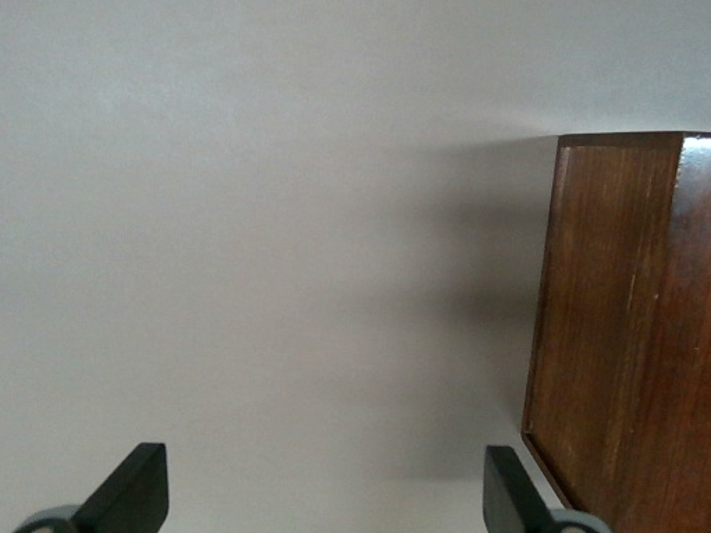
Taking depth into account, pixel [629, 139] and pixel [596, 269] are 114 mm apart.
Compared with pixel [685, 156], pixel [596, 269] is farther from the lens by 115 mm.
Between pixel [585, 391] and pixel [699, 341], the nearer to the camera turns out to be pixel [699, 341].
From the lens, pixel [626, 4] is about 536 mm away.
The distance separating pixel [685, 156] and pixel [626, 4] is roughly 264 mm.
